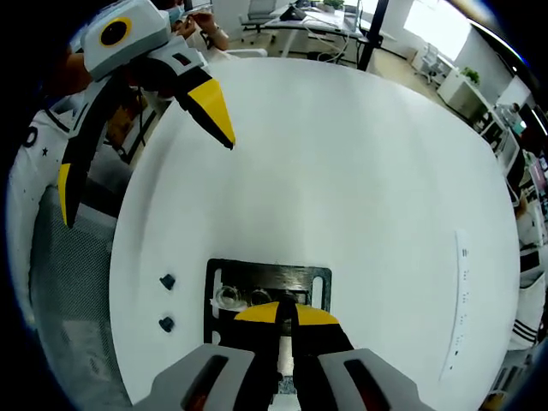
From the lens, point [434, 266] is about twenty centimetres away.
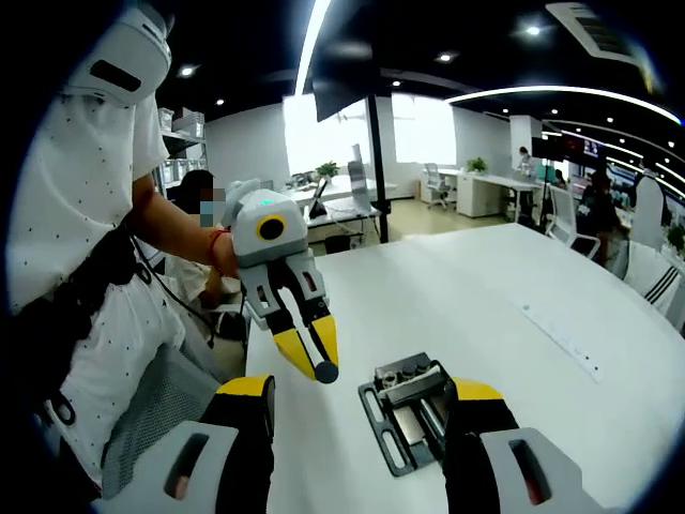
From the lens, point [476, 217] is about three hundred thirty-two centimetres away.
